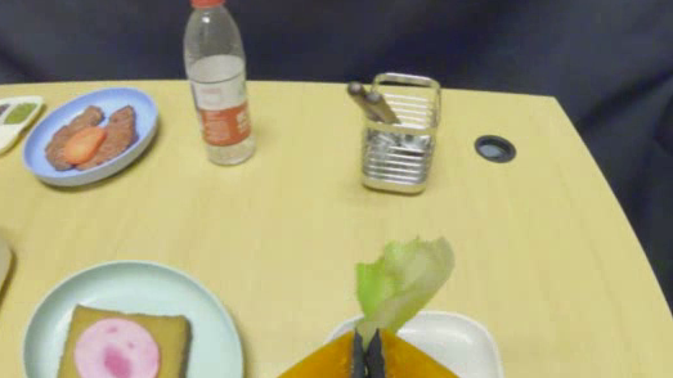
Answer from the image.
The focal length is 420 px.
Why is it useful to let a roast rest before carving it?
Resting helps the meat keep more of its juices when it is cut.
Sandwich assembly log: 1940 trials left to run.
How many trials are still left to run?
There are 1940 trials left to run.
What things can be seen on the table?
Plates of food, bottle, utensil basket, lettuce, white dish
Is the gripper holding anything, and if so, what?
Yes, it appears to be holding a green lettuce leaf at its tips.
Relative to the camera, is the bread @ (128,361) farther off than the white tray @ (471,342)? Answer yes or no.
No.
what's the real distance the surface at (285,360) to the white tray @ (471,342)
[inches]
6.0 inches.
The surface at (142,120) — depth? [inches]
20.8 inches.
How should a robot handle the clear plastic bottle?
Grip it around the middle with gentle force and keep it upright so it doesn't get crushed or tip over.
